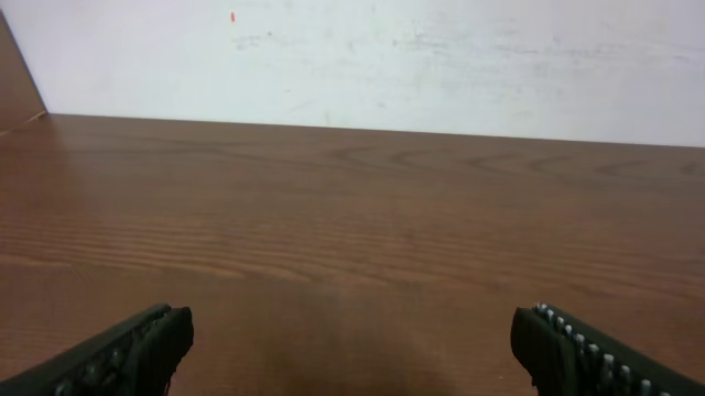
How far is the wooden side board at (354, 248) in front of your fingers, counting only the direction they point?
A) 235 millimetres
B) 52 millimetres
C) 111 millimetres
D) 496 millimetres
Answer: A
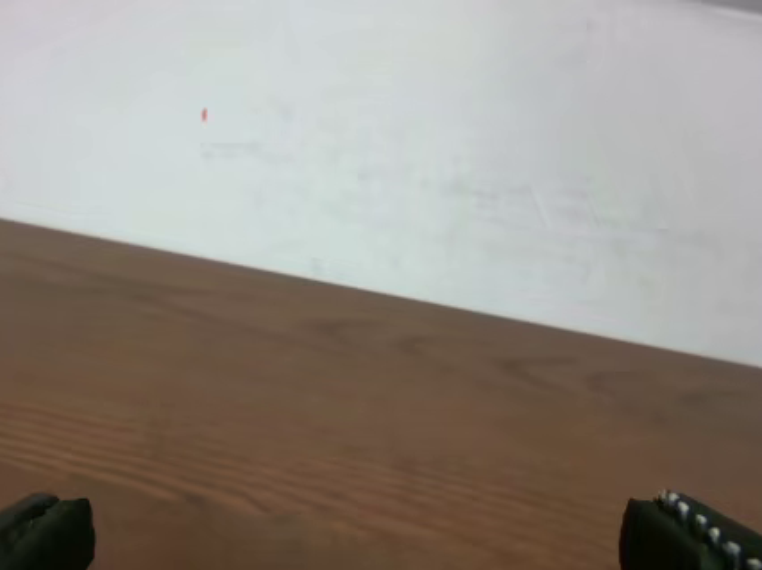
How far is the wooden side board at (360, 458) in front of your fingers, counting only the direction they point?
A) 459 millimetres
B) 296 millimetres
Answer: B
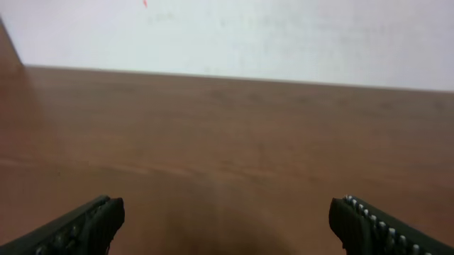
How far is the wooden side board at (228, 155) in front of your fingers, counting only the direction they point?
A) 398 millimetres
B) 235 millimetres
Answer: B
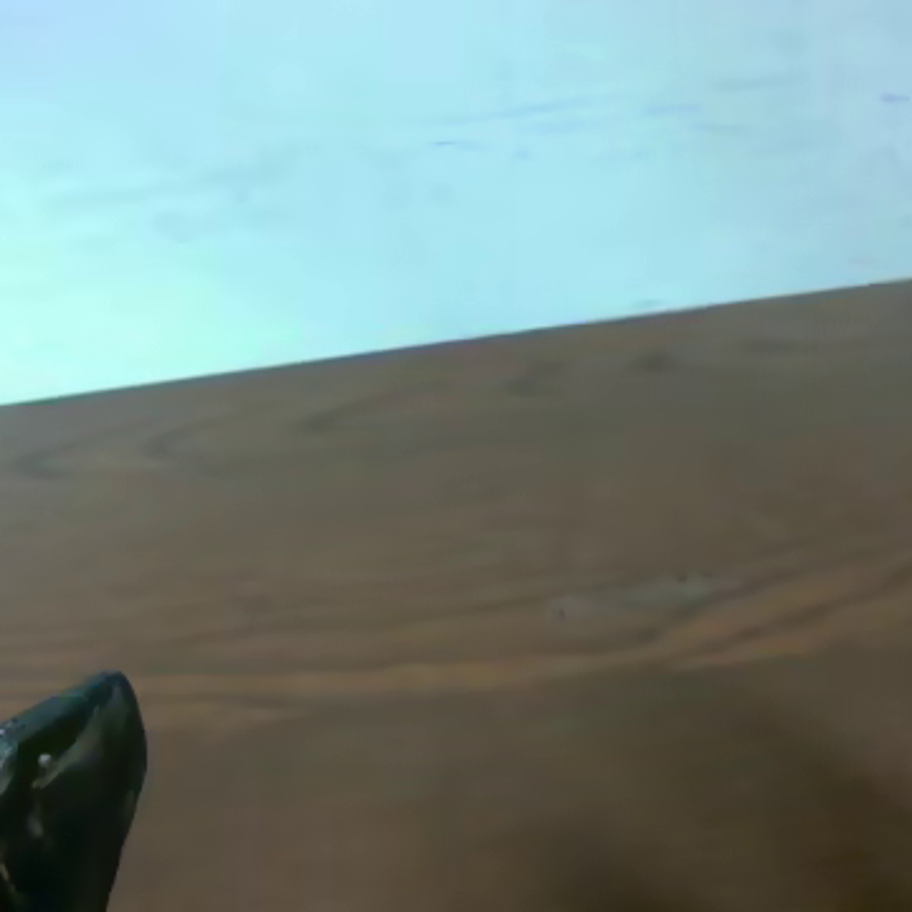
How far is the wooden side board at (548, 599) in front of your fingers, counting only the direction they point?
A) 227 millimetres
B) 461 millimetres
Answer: A
